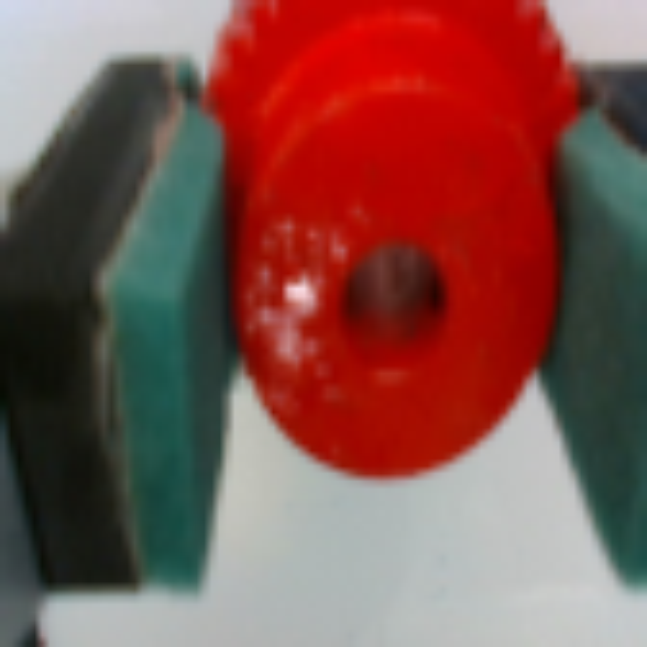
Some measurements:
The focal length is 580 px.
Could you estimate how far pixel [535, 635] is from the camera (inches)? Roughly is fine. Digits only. 13
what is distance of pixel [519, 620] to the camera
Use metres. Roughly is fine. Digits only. 0.31
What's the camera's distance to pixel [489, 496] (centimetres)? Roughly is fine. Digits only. 28
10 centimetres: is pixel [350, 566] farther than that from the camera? Yep
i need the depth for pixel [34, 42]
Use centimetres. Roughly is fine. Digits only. 25
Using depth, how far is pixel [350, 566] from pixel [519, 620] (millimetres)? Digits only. 116
